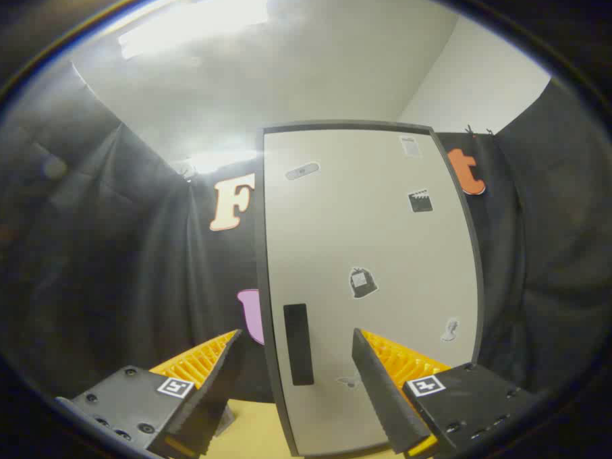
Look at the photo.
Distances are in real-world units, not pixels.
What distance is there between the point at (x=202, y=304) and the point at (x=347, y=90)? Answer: 196.4 cm
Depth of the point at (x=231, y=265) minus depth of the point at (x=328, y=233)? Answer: 61.5 cm
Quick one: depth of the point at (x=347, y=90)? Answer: 144.3 cm
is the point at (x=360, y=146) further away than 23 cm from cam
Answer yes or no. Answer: Yes
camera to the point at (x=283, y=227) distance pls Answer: 32.0 cm
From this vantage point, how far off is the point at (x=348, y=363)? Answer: 25.1 cm
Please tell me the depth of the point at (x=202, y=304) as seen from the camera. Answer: 89.7 cm
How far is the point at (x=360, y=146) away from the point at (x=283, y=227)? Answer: 22.3 cm
